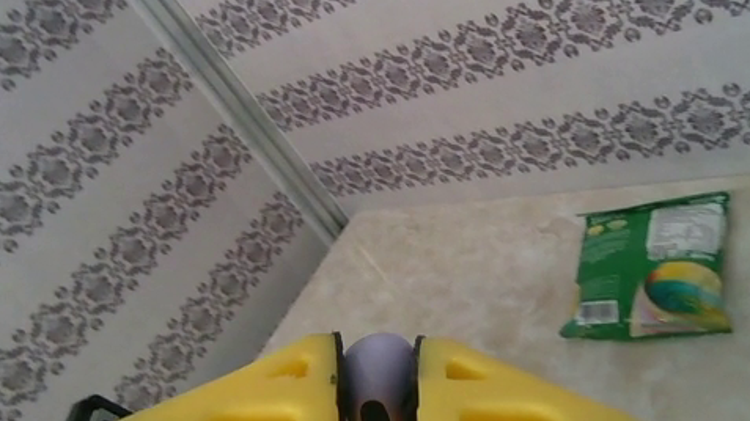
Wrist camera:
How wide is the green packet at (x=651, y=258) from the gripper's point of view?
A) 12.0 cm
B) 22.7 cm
A
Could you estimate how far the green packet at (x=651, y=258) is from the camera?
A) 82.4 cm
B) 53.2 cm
B
